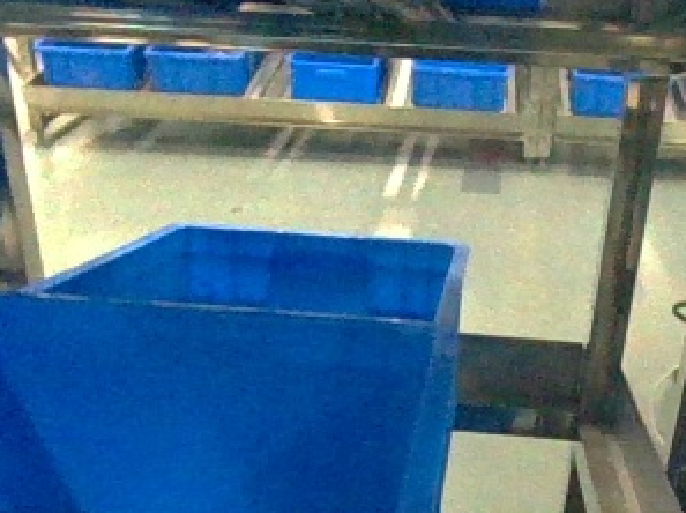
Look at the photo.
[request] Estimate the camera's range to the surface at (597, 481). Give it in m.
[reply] The surface at (597, 481) sits about 0.827 m away.
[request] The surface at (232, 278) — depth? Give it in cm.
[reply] Around 103.2 cm.
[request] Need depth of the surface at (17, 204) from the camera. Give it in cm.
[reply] 103.3 cm, roughly.
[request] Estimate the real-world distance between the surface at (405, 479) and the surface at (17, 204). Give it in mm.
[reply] Roughly 760 mm in a straight line.
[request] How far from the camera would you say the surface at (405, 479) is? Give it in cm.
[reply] 38.6 cm.
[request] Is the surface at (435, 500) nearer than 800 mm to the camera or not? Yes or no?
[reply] Yes.
